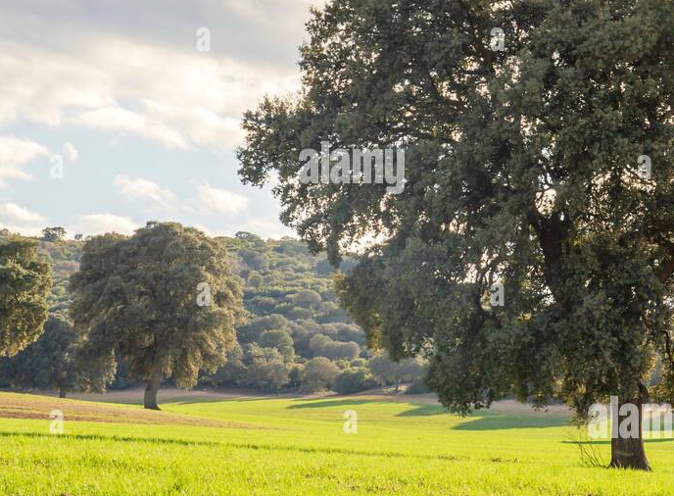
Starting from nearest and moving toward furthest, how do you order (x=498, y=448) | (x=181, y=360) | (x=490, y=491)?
1. (x=490, y=491)
2. (x=498, y=448)
3. (x=181, y=360)

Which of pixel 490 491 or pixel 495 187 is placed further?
pixel 495 187

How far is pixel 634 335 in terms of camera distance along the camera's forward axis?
2166 centimetres

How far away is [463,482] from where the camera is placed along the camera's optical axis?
53.3 ft

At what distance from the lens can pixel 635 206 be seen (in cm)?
2250

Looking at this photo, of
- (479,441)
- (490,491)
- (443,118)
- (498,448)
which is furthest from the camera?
(479,441)

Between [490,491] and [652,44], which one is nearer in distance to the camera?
[490,491]

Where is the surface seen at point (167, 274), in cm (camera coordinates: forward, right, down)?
(6936, -1520, 235)

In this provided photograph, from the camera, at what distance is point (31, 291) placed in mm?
53512

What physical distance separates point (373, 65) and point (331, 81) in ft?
8.18

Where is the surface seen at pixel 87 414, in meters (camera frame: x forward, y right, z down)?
(52.26, -16.63, 11.04)

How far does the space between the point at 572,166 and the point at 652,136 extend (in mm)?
2560

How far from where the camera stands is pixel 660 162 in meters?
21.3

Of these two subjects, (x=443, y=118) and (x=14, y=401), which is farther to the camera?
(x=14, y=401)

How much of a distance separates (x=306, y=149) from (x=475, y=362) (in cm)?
964

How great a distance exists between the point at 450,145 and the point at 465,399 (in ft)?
25.7

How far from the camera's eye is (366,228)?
26.7 metres

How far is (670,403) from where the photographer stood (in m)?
27.5

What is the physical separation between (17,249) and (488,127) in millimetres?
41749

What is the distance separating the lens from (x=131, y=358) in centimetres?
7008

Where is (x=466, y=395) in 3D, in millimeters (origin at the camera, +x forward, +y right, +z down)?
(23655, 3977, 4486)

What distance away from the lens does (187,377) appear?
230 ft

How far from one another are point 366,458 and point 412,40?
13291 mm
